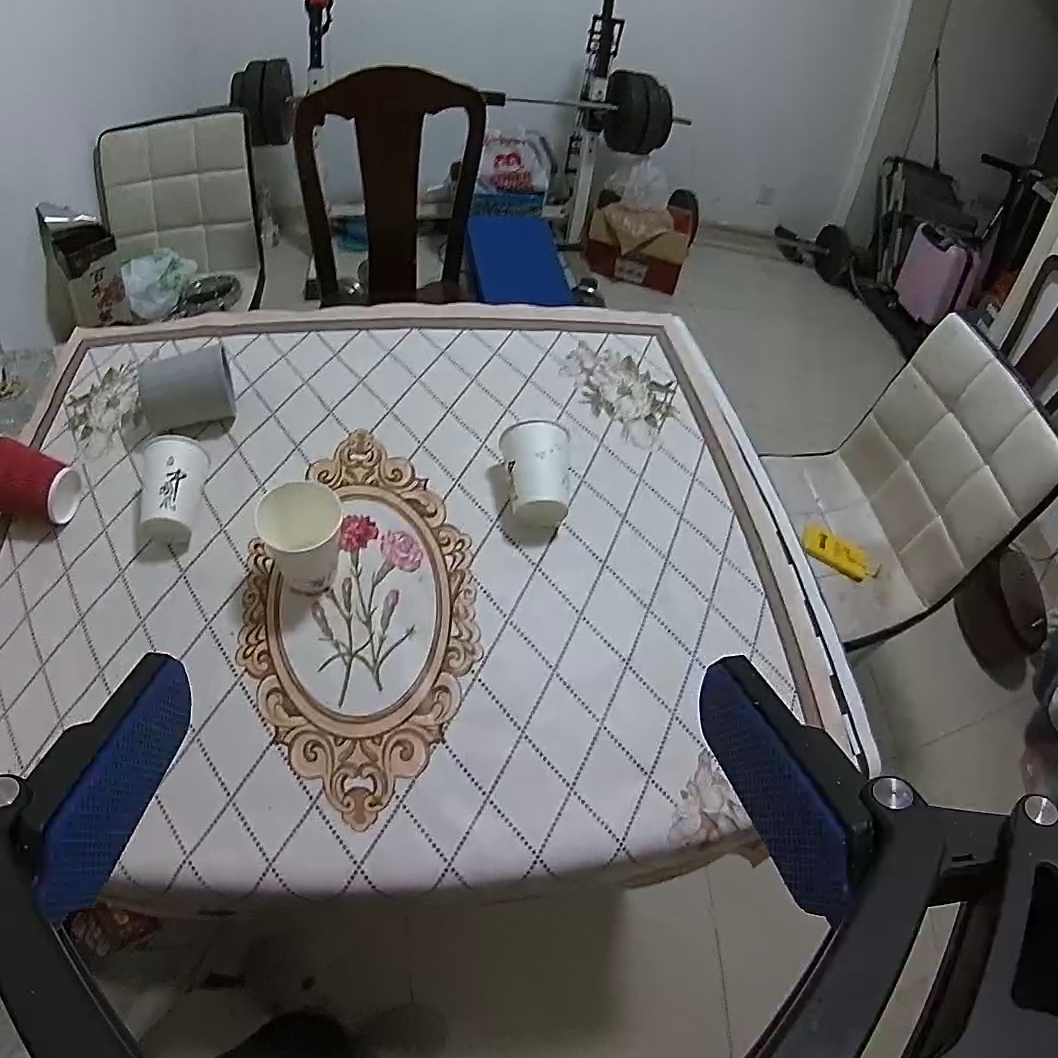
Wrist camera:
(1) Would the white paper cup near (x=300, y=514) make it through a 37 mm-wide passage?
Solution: nope
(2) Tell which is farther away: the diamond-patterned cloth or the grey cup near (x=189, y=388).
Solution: grey cup
